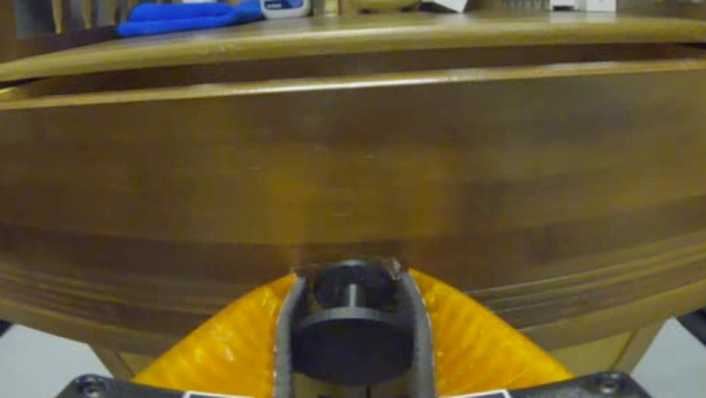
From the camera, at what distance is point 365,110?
0.494ft

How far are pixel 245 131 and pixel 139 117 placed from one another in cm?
4.3

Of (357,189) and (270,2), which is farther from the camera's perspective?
(270,2)

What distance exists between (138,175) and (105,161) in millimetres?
17

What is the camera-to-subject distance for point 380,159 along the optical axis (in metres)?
0.160

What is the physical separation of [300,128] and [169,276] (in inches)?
4.00

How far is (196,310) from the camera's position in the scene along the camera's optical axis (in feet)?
0.635

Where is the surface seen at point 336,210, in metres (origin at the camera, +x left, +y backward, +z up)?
(0.006, -0.170, -0.005)

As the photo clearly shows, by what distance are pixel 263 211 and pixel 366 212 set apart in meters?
0.040

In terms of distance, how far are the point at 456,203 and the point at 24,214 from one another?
0.674ft

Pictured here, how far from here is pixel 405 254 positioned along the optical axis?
0.178m

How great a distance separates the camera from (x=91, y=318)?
0.204 metres

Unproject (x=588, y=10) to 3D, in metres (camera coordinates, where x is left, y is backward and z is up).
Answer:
(-0.230, -0.345, 0.195)

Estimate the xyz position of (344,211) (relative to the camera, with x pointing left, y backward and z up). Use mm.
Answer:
(3, -170, -6)

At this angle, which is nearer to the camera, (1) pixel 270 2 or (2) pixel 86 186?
(2) pixel 86 186

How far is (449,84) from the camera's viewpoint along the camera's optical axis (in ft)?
0.479

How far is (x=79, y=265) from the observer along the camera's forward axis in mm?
191

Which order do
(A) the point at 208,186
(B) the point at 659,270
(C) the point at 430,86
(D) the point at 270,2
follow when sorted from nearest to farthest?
(C) the point at 430,86 < (A) the point at 208,186 < (B) the point at 659,270 < (D) the point at 270,2

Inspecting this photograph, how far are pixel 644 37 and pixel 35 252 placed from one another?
1.222 feet

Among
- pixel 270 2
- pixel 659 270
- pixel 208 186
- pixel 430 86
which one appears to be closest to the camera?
pixel 430 86

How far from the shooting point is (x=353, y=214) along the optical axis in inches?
6.70

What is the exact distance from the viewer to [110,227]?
0.586 ft

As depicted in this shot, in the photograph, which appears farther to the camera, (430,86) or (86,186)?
(86,186)
